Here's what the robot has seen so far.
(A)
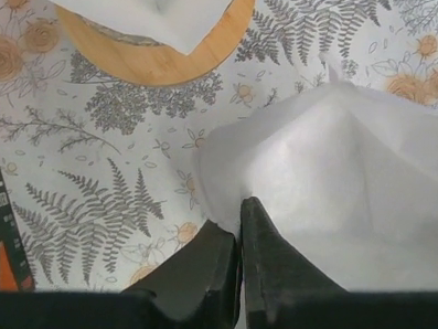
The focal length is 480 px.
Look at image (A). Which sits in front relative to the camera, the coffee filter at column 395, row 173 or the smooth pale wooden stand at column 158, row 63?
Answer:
coffee filter
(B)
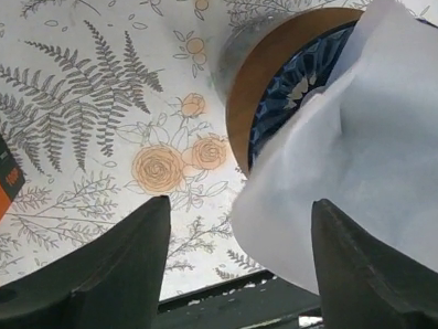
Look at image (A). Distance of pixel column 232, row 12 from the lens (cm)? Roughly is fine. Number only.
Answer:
28
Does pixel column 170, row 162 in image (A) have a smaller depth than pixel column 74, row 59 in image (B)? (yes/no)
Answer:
no
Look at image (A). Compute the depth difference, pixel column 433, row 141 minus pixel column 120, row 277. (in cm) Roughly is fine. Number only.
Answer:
-29
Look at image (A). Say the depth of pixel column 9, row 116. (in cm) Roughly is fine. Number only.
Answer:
41
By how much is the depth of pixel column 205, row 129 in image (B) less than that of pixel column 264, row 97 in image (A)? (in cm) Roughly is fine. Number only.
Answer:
6
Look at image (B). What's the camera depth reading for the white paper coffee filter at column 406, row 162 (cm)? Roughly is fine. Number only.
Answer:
17
